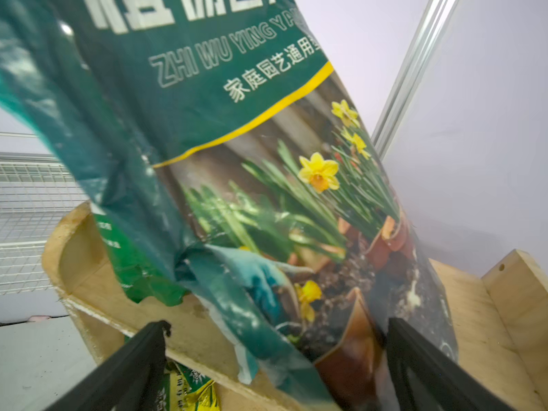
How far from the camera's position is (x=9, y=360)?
0.473m

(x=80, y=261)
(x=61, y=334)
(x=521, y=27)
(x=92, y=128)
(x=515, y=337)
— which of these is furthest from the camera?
(x=61, y=334)

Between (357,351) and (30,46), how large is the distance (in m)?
0.137

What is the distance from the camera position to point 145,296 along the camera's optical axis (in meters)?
0.181

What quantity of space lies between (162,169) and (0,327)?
2.462 ft

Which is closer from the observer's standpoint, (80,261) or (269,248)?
(269,248)

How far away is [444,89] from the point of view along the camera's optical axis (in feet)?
1.258

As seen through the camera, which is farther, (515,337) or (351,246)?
(515,337)

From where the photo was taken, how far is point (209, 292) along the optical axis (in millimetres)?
86

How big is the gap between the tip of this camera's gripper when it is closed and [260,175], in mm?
63

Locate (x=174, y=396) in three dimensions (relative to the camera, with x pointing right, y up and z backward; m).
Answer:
(-0.109, -0.195, -0.256)

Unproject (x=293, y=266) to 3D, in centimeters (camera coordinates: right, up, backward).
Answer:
(0.8, -2.3, -9.5)

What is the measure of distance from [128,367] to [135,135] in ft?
0.230

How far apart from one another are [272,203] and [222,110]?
48 millimetres

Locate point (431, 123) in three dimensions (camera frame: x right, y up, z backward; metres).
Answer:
(0.277, 0.136, -0.406)

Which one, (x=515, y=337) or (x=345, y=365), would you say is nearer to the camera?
(x=345, y=365)

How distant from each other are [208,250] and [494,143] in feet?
1.367

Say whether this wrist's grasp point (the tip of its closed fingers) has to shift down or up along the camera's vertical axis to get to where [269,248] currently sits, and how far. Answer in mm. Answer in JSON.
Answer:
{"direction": "up", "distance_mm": 32}

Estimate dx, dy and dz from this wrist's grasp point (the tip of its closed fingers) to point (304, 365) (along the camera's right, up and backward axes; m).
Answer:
(0.011, -0.005, 0.011)

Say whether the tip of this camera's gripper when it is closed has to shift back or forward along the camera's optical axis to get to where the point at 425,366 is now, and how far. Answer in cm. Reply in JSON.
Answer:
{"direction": "back", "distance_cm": 2.4}

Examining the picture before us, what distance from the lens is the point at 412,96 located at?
0.439 m

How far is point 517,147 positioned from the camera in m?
0.299

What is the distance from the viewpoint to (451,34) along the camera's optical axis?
371mm

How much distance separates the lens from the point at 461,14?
35.5 centimetres

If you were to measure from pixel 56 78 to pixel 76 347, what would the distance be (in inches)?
26.39

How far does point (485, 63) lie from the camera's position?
1.076 feet

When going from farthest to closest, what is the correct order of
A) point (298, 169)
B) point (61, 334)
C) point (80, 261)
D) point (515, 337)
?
1. point (61, 334)
2. point (515, 337)
3. point (80, 261)
4. point (298, 169)
